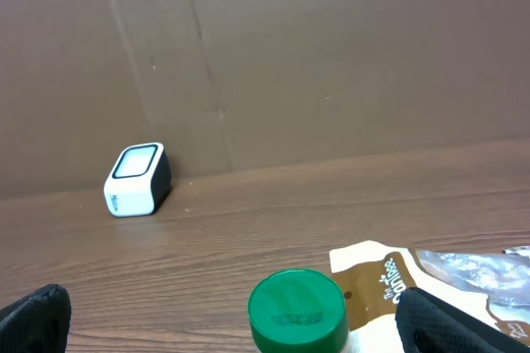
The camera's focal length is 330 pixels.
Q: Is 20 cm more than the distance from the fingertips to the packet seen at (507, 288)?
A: No
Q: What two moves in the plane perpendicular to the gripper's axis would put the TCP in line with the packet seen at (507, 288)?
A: Right: 0.205 m, then down: 0.109 m
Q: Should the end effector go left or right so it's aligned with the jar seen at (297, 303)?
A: Right
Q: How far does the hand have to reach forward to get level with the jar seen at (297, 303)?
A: 0.095 m
